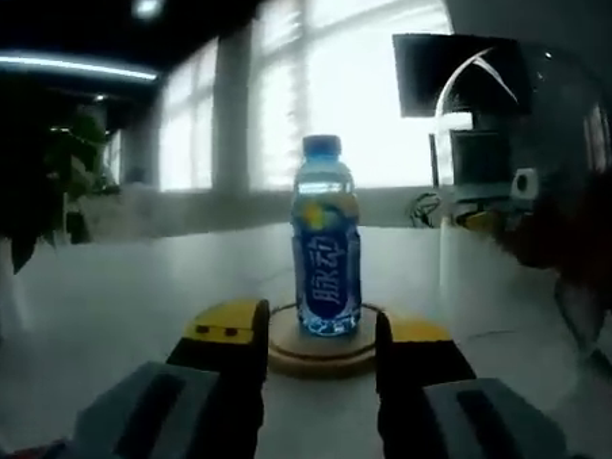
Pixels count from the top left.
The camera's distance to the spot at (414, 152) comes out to 146 centimetres.
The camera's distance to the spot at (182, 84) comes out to 326 centimetres.
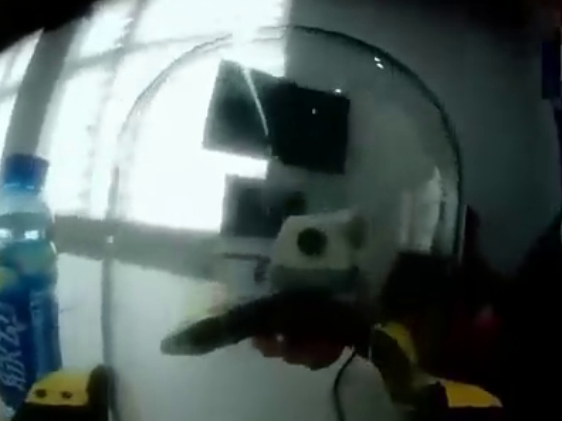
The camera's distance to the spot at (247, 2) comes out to 163 centimetres.
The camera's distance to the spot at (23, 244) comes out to 14 centimetres.
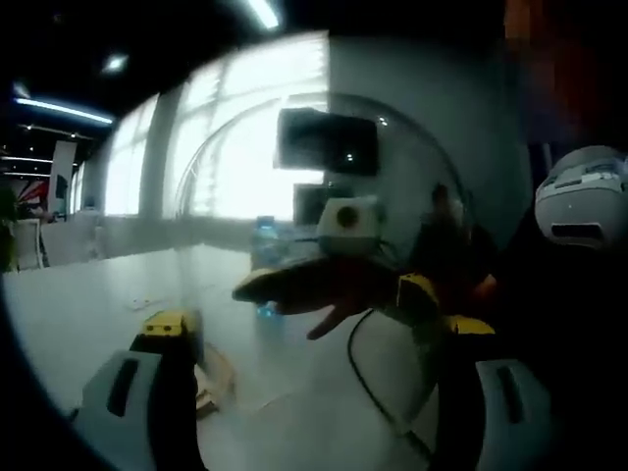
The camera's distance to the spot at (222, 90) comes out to 164 centimetres.
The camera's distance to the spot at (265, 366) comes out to 25 centimetres.
